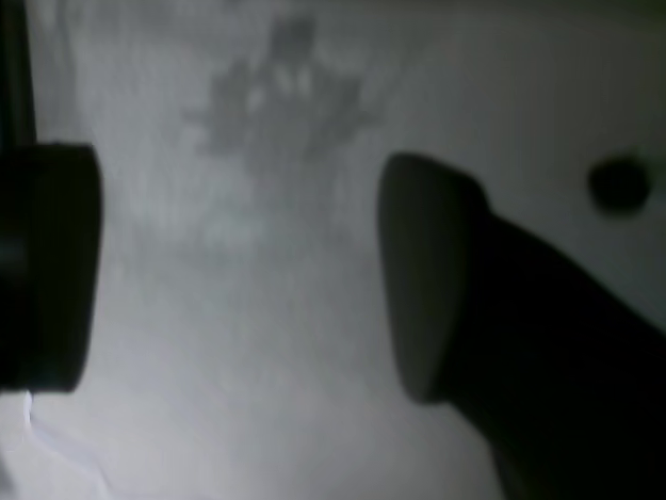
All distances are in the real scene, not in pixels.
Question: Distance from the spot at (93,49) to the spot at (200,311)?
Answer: 30.1 centimeters

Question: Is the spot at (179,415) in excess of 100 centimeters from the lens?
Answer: no

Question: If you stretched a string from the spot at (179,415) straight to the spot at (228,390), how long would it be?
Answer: 6.7 centimeters

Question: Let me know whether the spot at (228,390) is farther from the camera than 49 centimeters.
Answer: yes

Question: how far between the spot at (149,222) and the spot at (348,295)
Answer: 24.0 centimeters

